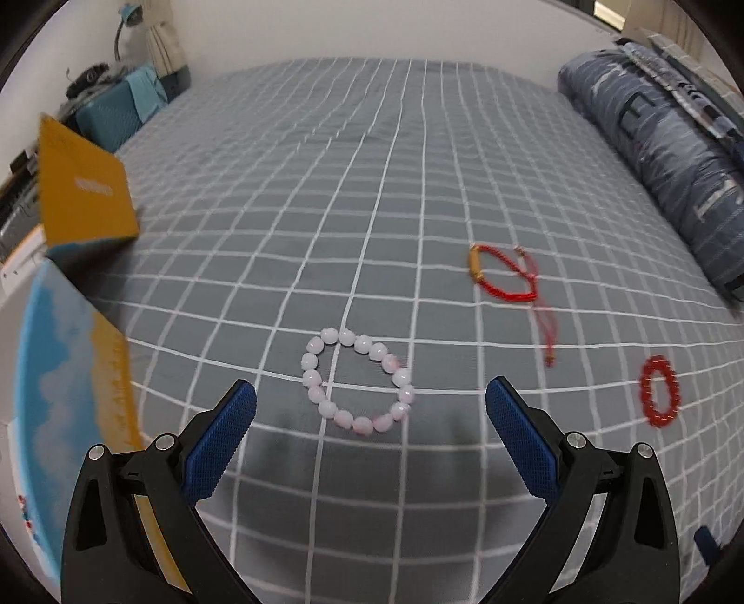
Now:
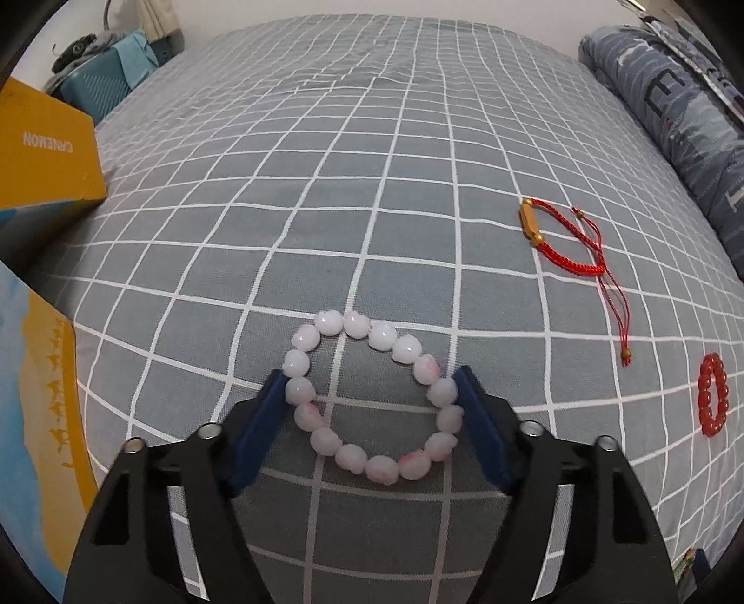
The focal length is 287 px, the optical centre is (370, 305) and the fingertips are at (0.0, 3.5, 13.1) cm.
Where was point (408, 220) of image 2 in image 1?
[384, 269]
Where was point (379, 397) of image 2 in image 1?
[361, 382]
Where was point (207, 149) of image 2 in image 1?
[229, 202]
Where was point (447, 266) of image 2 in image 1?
[408, 300]
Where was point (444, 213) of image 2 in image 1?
[410, 261]
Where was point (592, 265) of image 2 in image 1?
[524, 293]
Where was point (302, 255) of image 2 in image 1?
[310, 294]
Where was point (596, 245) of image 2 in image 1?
[532, 276]
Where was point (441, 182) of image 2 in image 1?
[410, 236]
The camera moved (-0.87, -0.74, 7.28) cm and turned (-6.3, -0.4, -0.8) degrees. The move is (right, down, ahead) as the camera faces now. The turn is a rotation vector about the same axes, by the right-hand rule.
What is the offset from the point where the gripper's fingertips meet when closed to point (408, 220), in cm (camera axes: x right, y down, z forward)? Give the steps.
Same point in image 1: (384, 269)
Lens distortion: too large to triangulate
Depth ~ 16.1 cm
Right of the camera ~ 2.3 cm
Down from the camera ~ -4.9 cm
From the fingertips = (right, down, depth) - fingertips = (2.3, -4.9, 16.1) - (0.0, 3.5, 13.1) = (2.3, -8.4, 3.0) cm
Between the fingers? no
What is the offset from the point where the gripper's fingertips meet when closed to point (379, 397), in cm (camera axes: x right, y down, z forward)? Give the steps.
Same point in image 1: (361, 382)
Lens distortion: small
Corrected for the turn = (361, 382) rotated by (6.3, 0.4, 0.8) degrees = (362, 349)
Disparity in y = 349 - 397 = -48 px
Pixels from centre = 349 - 305 = 44 px
Depth = (focal length * move down - pixels from centre * move ahead) / disparity = (287 * (-0.74) - 44 * 7.28) / (-48) = (-212.38 - 320.32) / (-48) = -532.7 / (-48) = 11.1 cm
Right of the camera ~ 0.4 cm
Down from the camera ~ 3.7 cm
From the fingertips = (right, down, depth) - fingertips = (0.4, 3.7, 11.1) - (0.0, 3.5, 13.1) = (0.4, 0.2, -2.0) cm
Between the fingers? yes
